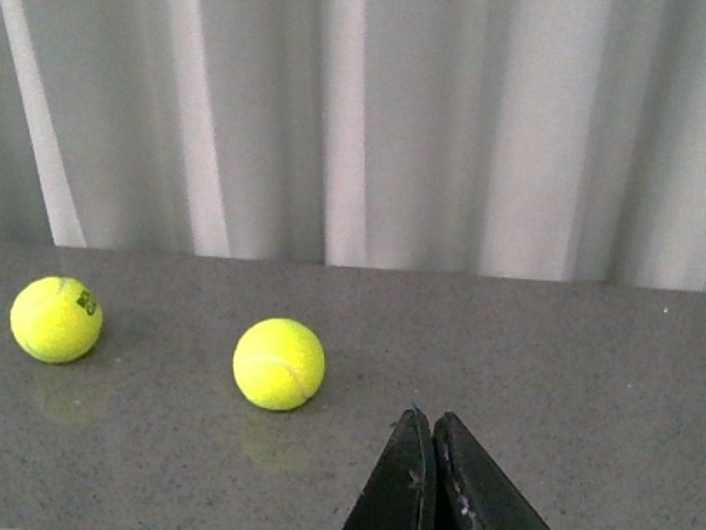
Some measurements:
camera to pixel 476,332 distance pls
Report lengths in inches. Around 24.3 inches.
From pixel 244,269, how far is pixel 255,508 (inches)? Around 12.1 inches.
Given pixel 244,269 and pixel 631,475, return the one farther from the camera. Pixel 244,269.
Give me the depth of pixel 86,337. Report lengths in inches. Around 22.0 inches.
How much distance lies between pixel 86,337 and pixel 543,196, point to point (inches)? Around 16.8 inches.
Can you tell how far pixel 255,508 is from the camera (inches)? Around 17.4 inches.
Let me check the distance from pixel 631,475 to pixel 537,44. Report lengths in inches. Around 14.0 inches.
